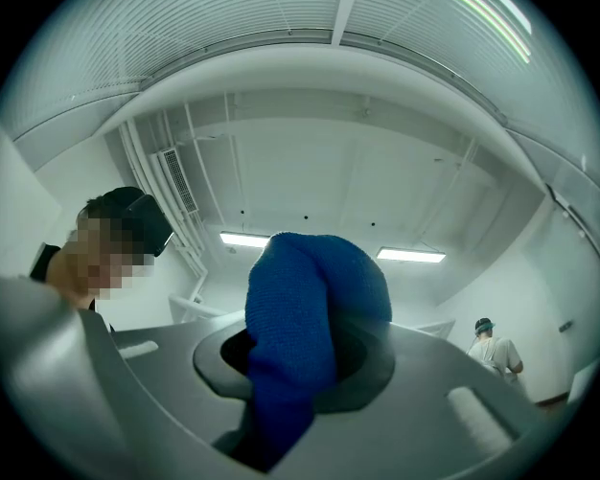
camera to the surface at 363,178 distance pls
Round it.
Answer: about 148 centimetres
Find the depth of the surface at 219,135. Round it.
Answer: about 125 centimetres
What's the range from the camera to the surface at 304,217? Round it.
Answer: about 197 centimetres
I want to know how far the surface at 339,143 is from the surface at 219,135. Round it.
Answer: about 129 centimetres
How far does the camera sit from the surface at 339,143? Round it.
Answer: about 125 centimetres
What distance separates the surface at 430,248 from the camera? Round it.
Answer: about 196 centimetres
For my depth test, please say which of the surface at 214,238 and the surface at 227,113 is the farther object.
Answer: the surface at 214,238
